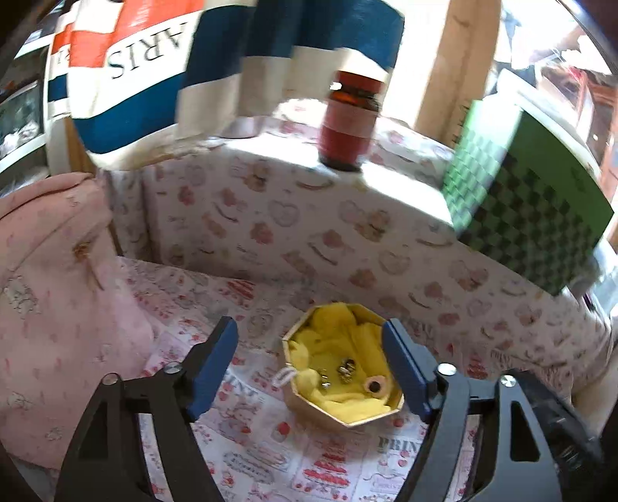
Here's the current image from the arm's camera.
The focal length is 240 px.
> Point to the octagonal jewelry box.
(342, 415)
